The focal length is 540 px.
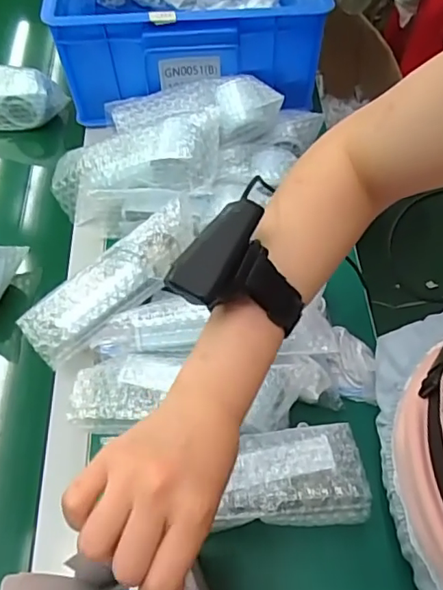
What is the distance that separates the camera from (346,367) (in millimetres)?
548

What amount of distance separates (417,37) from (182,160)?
1.111m

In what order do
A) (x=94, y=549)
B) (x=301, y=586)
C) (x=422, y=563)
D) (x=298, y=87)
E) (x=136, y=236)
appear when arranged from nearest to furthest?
(x=94, y=549) → (x=422, y=563) → (x=301, y=586) → (x=136, y=236) → (x=298, y=87)

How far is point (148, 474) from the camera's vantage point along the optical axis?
0.278 metres

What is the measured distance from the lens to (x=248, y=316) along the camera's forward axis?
341 mm

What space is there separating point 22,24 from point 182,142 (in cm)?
109.5

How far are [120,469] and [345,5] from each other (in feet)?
5.373

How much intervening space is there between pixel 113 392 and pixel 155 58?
0.420 meters

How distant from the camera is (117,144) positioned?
62.1cm

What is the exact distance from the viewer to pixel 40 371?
535 millimetres

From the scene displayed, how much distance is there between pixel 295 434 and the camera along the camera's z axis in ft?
1.547

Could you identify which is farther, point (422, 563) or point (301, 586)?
point (301, 586)

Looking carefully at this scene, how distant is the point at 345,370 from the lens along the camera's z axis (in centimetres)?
54.9

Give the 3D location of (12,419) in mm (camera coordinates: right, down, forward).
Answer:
(-200, 119, 529)

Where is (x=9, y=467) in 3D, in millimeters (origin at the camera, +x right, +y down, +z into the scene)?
(-200, 163, 526)

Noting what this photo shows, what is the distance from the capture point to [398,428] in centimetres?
40.9

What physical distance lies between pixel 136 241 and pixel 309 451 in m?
0.265

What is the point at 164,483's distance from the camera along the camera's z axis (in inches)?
10.84

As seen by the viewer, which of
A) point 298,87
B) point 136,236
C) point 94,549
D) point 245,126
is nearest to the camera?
point 94,549

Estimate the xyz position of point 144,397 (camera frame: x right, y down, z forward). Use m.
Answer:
(-0.068, 0.090, 0.486)

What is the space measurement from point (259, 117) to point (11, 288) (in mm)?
351

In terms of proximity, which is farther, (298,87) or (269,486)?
(298,87)

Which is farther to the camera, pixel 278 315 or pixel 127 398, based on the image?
pixel 127 398
